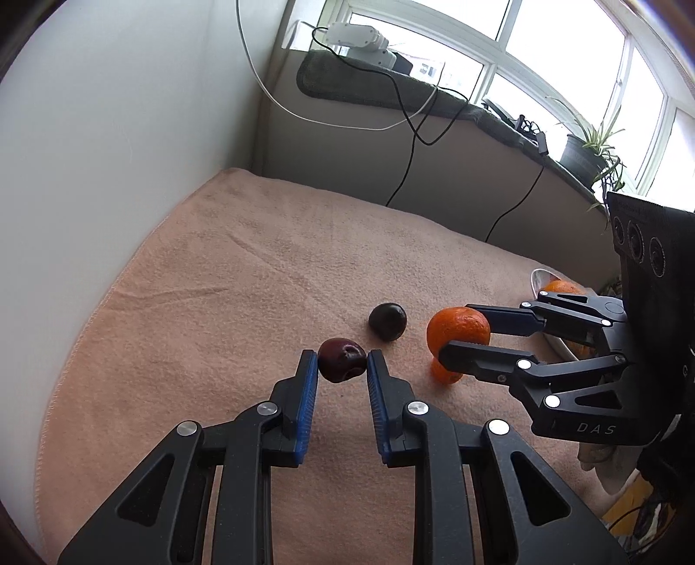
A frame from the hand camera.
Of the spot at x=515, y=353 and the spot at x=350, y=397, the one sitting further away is the spot at x=350, y=397.
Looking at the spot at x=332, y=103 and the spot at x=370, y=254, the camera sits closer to the spot at x=370, y=254.
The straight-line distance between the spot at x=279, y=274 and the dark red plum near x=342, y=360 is 11 cm.
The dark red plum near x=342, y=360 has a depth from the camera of 12 cm.
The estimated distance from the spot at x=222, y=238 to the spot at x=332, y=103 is 31 cm.
